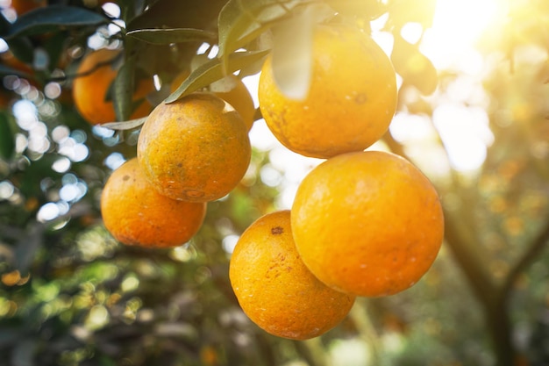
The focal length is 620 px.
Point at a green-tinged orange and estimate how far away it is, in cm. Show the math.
Pixel: (195, 148)
Opposite edges: (138, 152), (250, 145)
Size in the image = √((250 - 138)² + (152 - 145)²) = 112 px
Physical size ≈ 6.4 cm
Depth = focal length × physical size / size in the image = 620 × 6.4 / 112 = 35.4 cm
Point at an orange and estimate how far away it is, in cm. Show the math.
Pixel: (367, 223)
Opposite edges: (295, 200), (438, 246)
Size in the image = √((438 - 295)² + (246 - 200)²) = 150 px
Physical size ≈ 7.5 cm
Depth = focal length × physical size / size in the image = 620 × 7.5 / 150 = 31.0 cm
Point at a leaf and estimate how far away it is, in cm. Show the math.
Pixel: (53, 20)
Opposite edges: (10, 27), (107, 18)
Size in the image = √((107 - 10)² + (27 - 18)²) = 97 px
Physical size ≈ 7.0 cm
Depth = focal length × physical size / size in the image = 620 × 7.0 / 97 = 44.7 cm
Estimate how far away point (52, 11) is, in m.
0.450
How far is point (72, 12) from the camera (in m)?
0.446
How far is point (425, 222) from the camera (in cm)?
31.2
